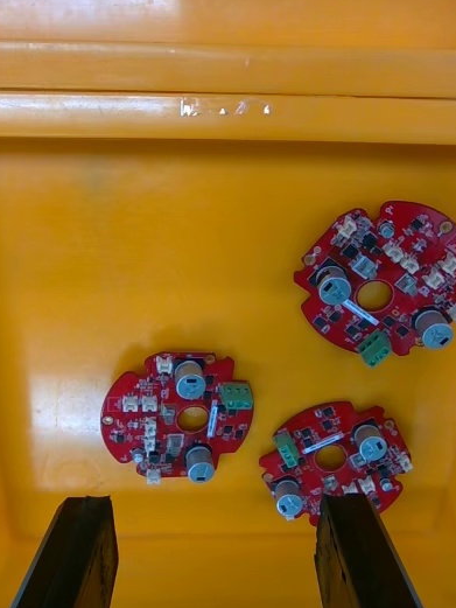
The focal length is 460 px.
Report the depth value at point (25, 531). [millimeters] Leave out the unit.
322

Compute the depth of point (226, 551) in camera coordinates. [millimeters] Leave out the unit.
321

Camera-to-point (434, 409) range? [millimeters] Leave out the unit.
290

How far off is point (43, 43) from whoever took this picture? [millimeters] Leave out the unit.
150

